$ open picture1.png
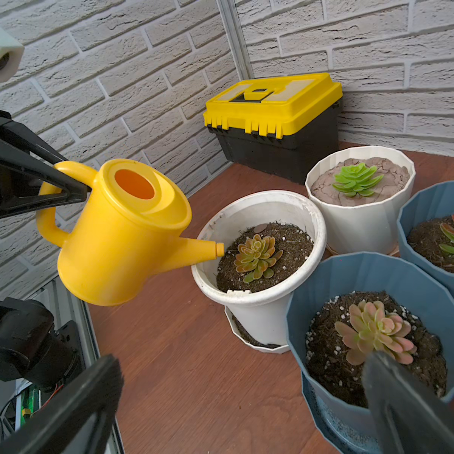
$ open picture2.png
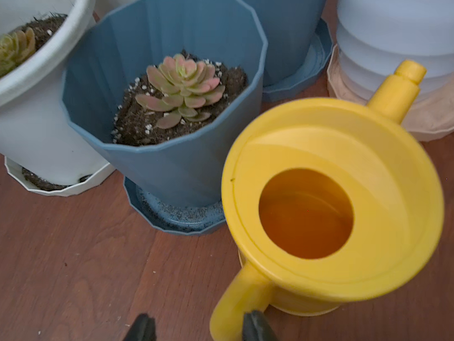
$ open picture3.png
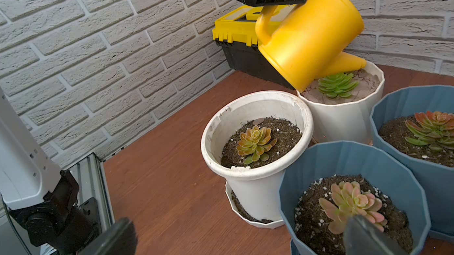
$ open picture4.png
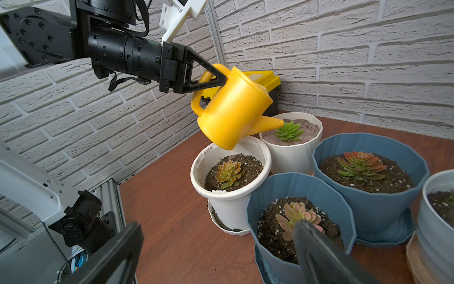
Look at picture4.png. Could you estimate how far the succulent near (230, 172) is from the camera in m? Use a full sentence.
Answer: From the lens, the succulent near (230, 172) is about 0.339m away.
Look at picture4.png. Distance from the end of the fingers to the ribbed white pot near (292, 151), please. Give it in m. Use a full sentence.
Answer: The distance separating the ribbed white pot near (292, 151) from the fingertips is 0.291m.
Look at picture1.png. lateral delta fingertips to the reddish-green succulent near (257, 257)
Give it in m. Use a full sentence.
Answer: Compared with the fingertips, the reddish-green succulent near (257, 257) sits off to the side by 0.013m right.
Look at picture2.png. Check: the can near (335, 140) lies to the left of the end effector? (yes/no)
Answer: no
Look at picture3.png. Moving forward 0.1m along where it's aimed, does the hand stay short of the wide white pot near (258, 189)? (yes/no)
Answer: yes
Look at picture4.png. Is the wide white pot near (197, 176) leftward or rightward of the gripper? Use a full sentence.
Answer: Compared with the jaws, the wide white pot near (197, 176) is off to the left.
